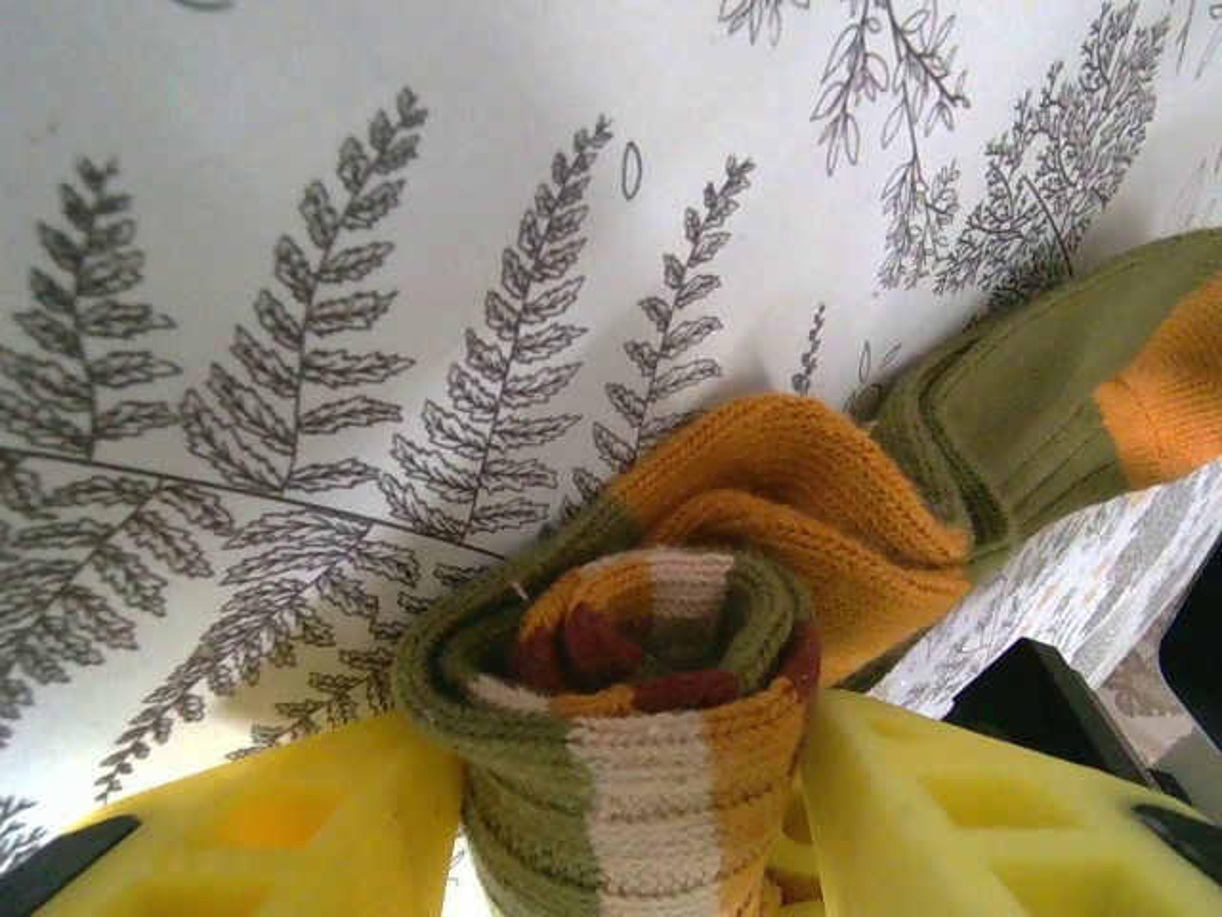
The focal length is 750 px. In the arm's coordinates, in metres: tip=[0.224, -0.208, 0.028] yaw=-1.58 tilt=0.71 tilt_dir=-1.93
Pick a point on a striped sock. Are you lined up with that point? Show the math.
Striped sock: at (650, 621)
Spot straight below the gripper: (631, 731)
Error right in the picture ≈ 0.004 m
Error up in the picture ≈ 0.017 m
Picture right, in the arm's axes = (cos(yaw), sin(yaw)) = (cos(-1.58), sin(-1.58)) = (-0.009, -1.000)
Picture up, in the arm's axes = (-sin(yaw), cos(yaw)) = (1.000, -0.009)
Move = error right * picture right + error up * picture up = 0.004 * (-0.009, -1.000) + 0.017 * (1.000, -0.009) = (0.017, -0.004) m
Target = tip + move = (0.224, -0.208) + (0.017, -0.004) = (0.241, -0.212) m
Distance to move = sqrt(0.017^2 + (-0.004)^2) = 0.017 m
Lined up (within 0.02 m)? 0.017 < 0.02, so yes
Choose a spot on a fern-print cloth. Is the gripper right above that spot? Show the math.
Fern-print cloth: at (287, 287)
Spot straight below the gripper: (631, 731)
Error right in the picture ≈ -0.020 m
Error up in the picture ≈ 0.061 m
Picture right, in the arm's axes = (cos(yaw), sin(yaw)) = (cos(-1.58), sin(-1.58)) = (-0.009, -1.000)
Picture up, in the arm's axes = (-sin(yaw), cos(yaw)) = (1.000, -0.009)
Move = error right * picture right + error up * picture up = -0.020 * (-0.009, -1.000) + 0.061 * (1.000, -0.009) = (0.061, 0.019) m
Target = tip + move = (0.224, -0.208) + (0.061, 0.019) = (0.285, -0.189) m
Distance to move = sqrt(0.061^2 + 0.019^2) = 0.064 m
Lined up (within 0.02 m)? 0.064 >= 0.02, so no
